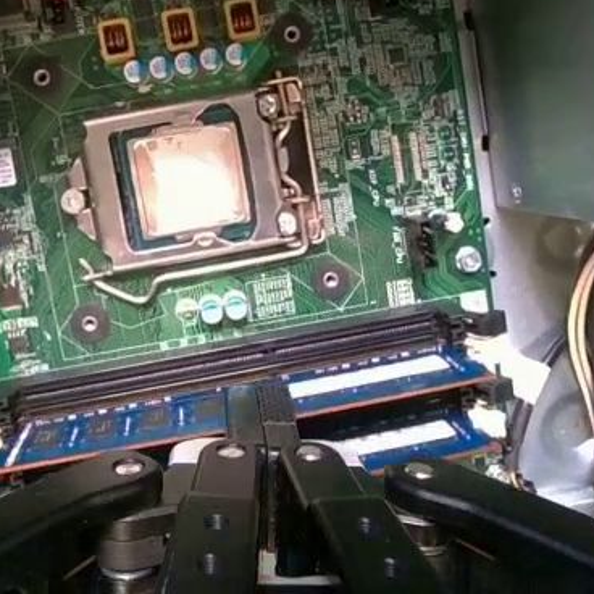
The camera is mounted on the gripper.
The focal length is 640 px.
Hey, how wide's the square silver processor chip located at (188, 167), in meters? 0.03 m
